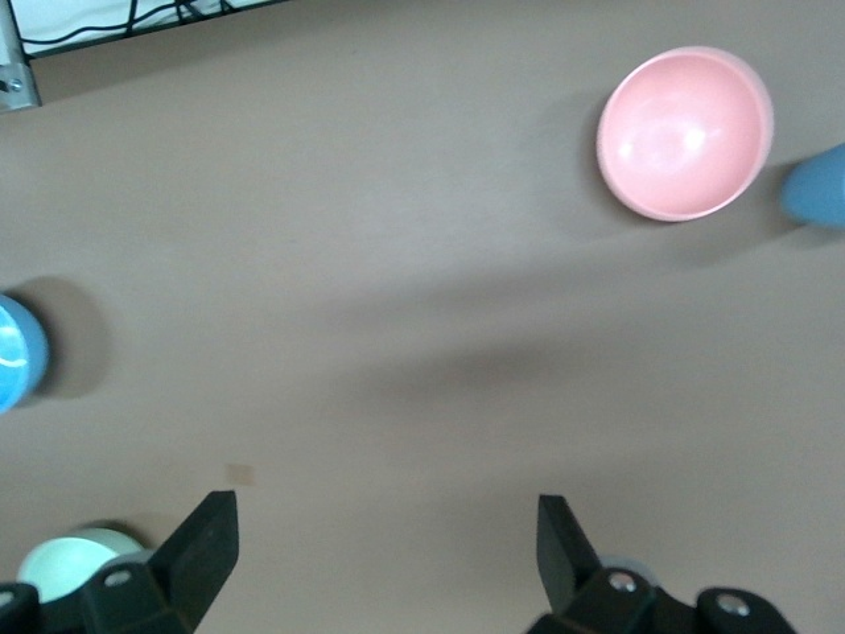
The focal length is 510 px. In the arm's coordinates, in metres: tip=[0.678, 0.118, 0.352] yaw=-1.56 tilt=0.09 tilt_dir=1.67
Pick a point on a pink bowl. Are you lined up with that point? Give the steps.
Pink bowl: pixel (688, 122)
Going straight down, the gripper lands at: (445, 334)
Error right in the image ≈ 0.220 m
Error up in the image ≈ 0.194 m
Image right, in the arm's axes = (cos(yaw), sin(yaw)) = (cos(-1.56), sin(-1.56)) = (0.011, -1.000)
Image up, in the arm's axes = (-sin(yaw), cos(yaw)) = (1.000, 0.011)
Move = error right × image right + error up × image up = 0.220 × (0.011, -1.000) + 0.194 × (1.000, 0.011) = (0.196, -0.218) m
New position = tip + move = (0.678, 0.118) + (0.196, -0.218) = (0.874, -0.100) m
Distance to move = √(0.196² + (-0.218)²) = 0.293 m
Lined up (within 0.02 m)? 0.293 ≥ 0.02, so no
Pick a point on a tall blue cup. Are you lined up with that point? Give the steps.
Tall blue cup: pixel (813, 188)
Going straight down, the gripper lands at: (445, 334)
Error right in the image ≈ 0.307 m
Error up in the image ≈ 0.130 m
Image right, in the arm's axes = (cos(yaw), sin(yaw)) = (cos(-1.56), sin(-1.56)) = (0.011, -1.000)
Image up, in the arm's axes = (-sin(yaw), cos(yaw)) = (1.000, 0.011)
Move = error right × image right + error up × image up = 0.307 × (0.011, -1.000) + 0.130 × (1.000, 0.011) = (0.133, -0.306) m
New position = tip + move = (0.678, 0.118) + (0.133, -0.306) = (0.811, -0.188) m
Distance to move = √(0.133² + (-0.306)²) = 0.334 m
Lined up (within 0.02 m)? 0.334 ≥ 0.02, so no
